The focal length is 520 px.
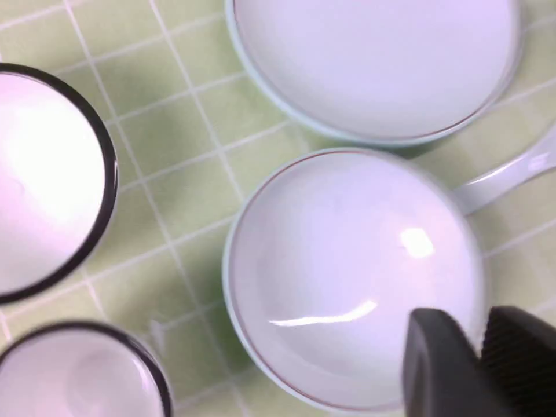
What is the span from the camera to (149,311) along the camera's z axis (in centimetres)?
28.3

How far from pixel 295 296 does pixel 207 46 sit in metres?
0.16

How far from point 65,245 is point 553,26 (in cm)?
34.4

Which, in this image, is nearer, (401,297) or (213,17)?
(401,297)

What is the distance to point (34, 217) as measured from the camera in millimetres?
273

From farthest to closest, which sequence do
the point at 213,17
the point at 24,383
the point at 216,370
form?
the point at 213,17
the point at 216,370
the point at 24,383

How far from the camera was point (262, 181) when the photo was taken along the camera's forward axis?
30.8 cm

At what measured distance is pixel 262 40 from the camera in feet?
1.04

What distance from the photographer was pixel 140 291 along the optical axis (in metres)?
0.28

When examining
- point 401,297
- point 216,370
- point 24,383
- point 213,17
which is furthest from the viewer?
point 213,17

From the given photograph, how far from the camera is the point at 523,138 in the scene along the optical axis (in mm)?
342

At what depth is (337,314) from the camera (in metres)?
0.30

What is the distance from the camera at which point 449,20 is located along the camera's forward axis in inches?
13.51

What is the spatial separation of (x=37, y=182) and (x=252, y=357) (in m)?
0.15

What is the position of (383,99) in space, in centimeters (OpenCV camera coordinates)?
(6.4, -6.6, 32.2)

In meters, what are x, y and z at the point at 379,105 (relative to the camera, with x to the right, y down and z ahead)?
(0.061, -0.062, 0.320)

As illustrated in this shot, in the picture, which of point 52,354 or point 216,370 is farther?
point 216,370

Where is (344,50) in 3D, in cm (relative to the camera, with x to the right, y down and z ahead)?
(4.1, -9.8, 33.0)

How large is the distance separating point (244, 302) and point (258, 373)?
40mm

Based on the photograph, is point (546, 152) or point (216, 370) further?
point (546, 152)

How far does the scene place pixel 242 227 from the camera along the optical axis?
0.974 ft

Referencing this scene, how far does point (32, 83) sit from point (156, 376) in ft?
0.50

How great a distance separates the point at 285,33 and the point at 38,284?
0.20 m
